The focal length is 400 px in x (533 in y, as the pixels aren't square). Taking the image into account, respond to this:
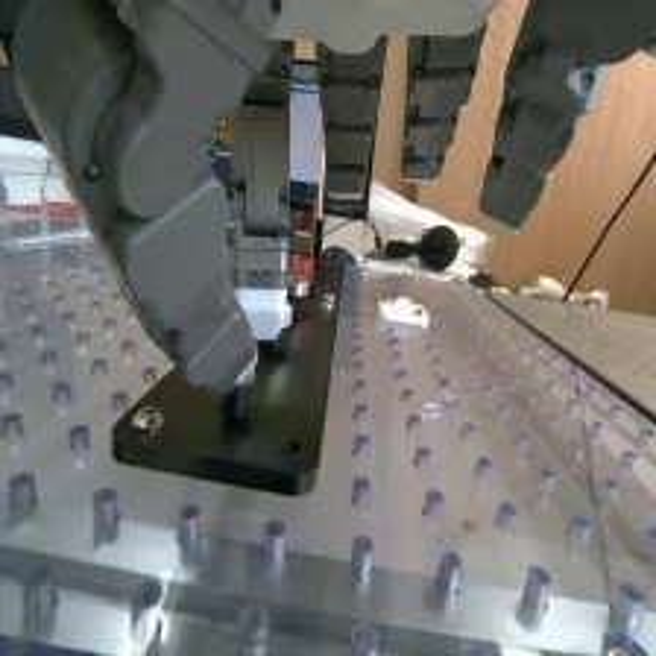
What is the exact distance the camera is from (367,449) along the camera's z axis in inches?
6.21

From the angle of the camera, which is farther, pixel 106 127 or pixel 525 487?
pixel 525 487

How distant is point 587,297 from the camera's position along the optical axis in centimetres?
259.2

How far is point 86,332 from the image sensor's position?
22.0 centimetres

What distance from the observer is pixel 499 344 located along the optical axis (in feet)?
1.02

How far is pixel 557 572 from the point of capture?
0.12 metres

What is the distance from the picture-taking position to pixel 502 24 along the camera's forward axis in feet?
8.15

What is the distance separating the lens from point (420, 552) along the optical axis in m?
0.12

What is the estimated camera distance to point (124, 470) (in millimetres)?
128

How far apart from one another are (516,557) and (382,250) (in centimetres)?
115.8

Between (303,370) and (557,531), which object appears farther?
(303,370)

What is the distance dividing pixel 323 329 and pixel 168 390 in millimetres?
114

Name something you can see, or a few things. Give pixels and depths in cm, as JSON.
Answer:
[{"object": "metal nut", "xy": [144, 420], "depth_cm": 13.8}]

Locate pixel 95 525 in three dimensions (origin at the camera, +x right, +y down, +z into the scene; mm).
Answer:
(-64, 41, 108)

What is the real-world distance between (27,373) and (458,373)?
0.724 feet

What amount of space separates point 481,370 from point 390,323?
0.08 m

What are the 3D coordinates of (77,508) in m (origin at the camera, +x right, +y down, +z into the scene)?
(-0.072, 0.039, 0.112)

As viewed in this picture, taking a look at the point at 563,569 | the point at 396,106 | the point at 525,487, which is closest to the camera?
the point at 563,569
